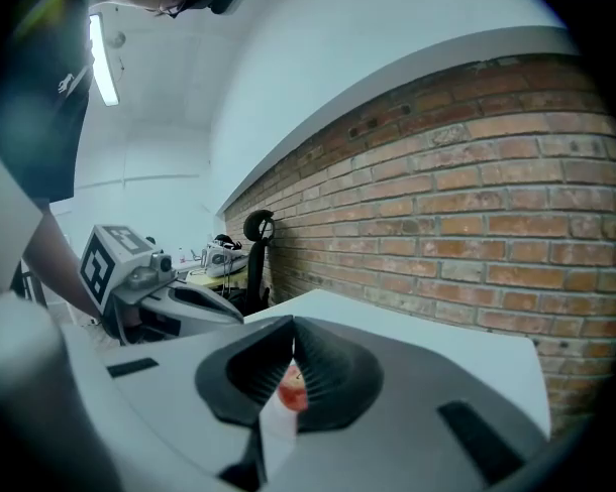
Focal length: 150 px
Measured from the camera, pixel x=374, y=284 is 49.7 centimetres away.
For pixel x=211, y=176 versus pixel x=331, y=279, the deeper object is pixel x=211, y=176.
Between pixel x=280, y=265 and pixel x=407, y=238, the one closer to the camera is pixel x=407, y=238.
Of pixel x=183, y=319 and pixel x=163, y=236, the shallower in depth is pixel x=183, y=319.
